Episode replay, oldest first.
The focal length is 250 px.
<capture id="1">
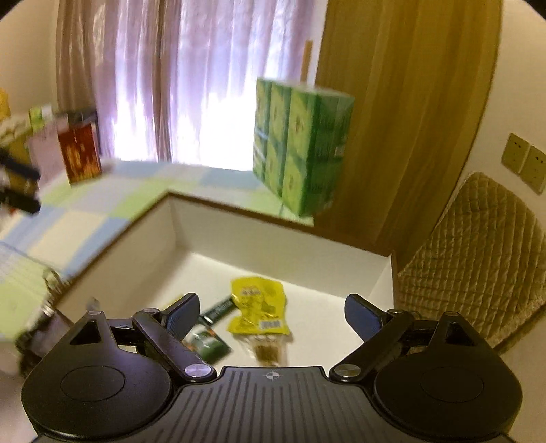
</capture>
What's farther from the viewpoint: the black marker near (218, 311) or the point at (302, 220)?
Farther: the point at (302, 220)
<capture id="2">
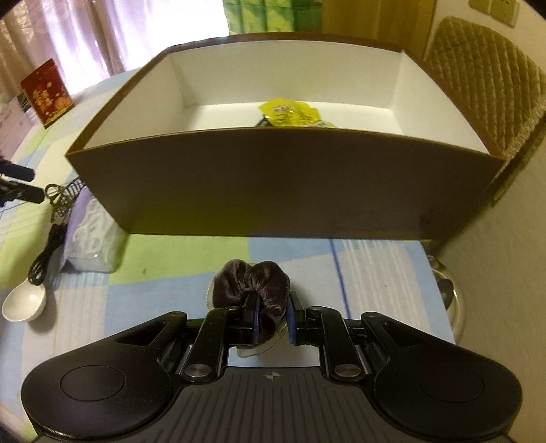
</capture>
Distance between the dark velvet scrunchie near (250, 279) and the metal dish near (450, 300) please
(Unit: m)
About 0.333 meters apart.
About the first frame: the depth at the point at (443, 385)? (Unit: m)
Looks like 0.043 meters.
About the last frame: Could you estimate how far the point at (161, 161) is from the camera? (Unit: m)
Roughly 0.156 meters from the viewpoint.
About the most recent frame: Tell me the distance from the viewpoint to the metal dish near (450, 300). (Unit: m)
0.300 meters from the camera.
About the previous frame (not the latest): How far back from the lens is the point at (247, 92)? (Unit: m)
Looks like 1.302 meters.
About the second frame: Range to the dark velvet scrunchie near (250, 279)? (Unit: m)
0.122 meters or so.
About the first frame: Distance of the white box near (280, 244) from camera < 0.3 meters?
No.
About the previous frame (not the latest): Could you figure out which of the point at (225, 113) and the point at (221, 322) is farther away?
My answer is the point at (225, 113).
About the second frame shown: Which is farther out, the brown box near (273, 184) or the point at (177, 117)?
The point at (177, 117) is farther.
